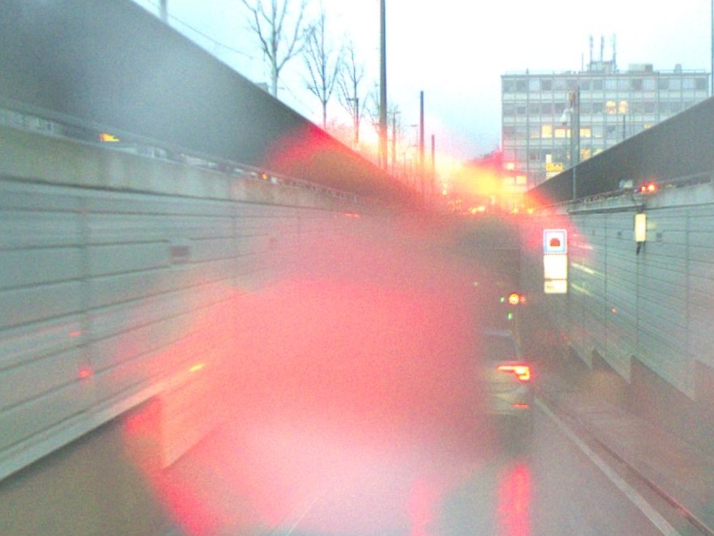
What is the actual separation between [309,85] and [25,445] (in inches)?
1235

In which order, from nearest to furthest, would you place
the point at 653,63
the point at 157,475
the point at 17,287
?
the point at 17,287 < the point at 157,475 < the point at 653,63

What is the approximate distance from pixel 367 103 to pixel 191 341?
3800cm

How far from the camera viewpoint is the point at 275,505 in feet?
36.1

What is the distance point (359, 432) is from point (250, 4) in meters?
12.1

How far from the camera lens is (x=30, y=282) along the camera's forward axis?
6549 mm

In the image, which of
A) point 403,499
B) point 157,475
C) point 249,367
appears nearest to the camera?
point 157,475

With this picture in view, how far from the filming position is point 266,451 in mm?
14009

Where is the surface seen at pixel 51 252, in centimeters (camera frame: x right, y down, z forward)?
(-146, -7, 691)

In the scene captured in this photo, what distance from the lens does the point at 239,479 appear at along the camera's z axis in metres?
12.4

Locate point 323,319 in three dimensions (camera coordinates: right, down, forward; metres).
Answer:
(-0.46, 0.70, 19.88)

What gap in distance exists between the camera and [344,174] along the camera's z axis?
1042 inches

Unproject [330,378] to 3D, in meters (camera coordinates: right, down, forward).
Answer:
(-0.38, 1.59, 21.19)

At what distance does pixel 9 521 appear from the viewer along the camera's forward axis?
616 centimetres

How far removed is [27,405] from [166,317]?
313 centimetres

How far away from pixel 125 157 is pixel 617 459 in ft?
96.8

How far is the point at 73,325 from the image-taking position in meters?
7.33

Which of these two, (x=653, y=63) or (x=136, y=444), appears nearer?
(x=136, y=444)

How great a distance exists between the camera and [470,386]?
57.8ft

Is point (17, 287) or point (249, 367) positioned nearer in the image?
point (17, 287)

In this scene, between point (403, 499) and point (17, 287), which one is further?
point (403, 499)

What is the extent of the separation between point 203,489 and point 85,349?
354 cm

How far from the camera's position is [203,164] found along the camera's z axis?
1123 centimetres
